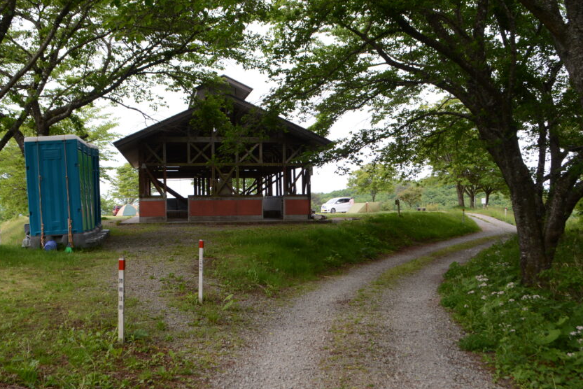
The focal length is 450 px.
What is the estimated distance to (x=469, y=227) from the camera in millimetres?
25627

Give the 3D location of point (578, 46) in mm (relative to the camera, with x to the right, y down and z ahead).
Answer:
(3428, -1772, 5479)

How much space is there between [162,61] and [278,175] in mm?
15064

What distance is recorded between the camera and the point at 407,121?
1071 cm

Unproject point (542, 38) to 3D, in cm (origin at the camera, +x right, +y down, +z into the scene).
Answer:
(476, -297, 866)

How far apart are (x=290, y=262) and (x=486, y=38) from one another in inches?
265

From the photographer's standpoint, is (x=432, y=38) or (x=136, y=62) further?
(x=136, y=62)

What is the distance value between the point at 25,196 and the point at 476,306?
983 inches

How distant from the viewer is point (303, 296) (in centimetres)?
880

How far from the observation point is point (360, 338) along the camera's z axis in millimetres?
5934

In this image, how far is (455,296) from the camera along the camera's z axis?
8.12 metres

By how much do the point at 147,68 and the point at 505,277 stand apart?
1226cm

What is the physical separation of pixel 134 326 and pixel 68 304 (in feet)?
4.73

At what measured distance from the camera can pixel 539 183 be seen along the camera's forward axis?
29.8ft

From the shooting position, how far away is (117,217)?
30337 mm

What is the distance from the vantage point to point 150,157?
70.6ft

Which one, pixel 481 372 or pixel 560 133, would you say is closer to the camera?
pixel 481 372

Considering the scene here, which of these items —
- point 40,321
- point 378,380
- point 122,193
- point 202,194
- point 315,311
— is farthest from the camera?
point 122,193

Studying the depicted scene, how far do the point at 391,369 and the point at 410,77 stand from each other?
7560 millimetres

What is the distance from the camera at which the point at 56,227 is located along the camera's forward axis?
452 inches

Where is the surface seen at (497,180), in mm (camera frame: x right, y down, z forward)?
(12726, -888, 28109)

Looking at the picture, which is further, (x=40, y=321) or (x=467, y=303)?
(x=467, y=303)

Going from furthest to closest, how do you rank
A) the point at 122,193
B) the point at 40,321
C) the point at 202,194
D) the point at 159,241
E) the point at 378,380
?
the point at 122,193, the point at 202,194, the point at 159,241, the point at 40,321, the point at 378,380
